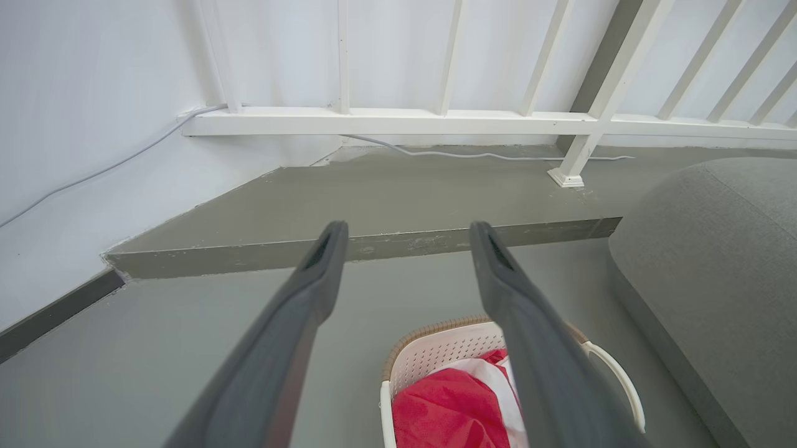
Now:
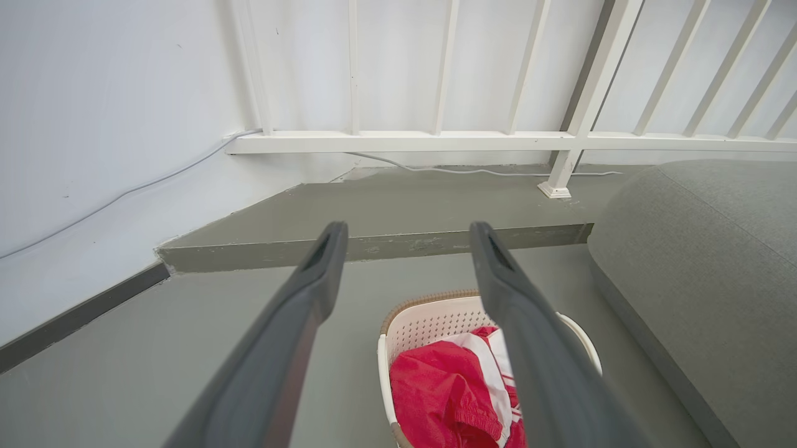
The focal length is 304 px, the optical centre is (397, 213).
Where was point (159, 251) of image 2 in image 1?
[108, 257]
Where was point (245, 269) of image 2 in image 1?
[215, 273]
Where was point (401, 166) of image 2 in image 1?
[396, 146]
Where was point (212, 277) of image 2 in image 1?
[175, 284]
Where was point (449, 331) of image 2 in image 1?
[459, 355]
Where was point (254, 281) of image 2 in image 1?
[226, 289]
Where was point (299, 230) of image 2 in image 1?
[278, 228]
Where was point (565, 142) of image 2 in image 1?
[586, 125]
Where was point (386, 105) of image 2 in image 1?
[380, 74]
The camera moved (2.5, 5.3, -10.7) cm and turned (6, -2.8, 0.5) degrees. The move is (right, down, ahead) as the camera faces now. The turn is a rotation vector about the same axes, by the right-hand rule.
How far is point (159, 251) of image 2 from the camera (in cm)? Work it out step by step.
Same point in image 1: (108, 257)
Lens distortion: too large to triangulate
Depth ≈ 62.2 cm
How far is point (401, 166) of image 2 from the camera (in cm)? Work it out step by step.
Same point in image 1: (396, 146)
Lens distortion: small
Corrected for the turn = (396, 146) rotated by (-6, 2.8, -0.5) degrees = (410, 179)
Parallax in y = 179 - 166 = 13 px
Pixels from centre = 179 - 213 = -34 px
Depth = (focal length · move down - pixels from centre · move ahead) / parallax = (304 · 5.3 - (-34) · (-10.7)) / 13 = (1611.2 - 363.8) / 13 = 1247.4 / 13 = 96.0 cm
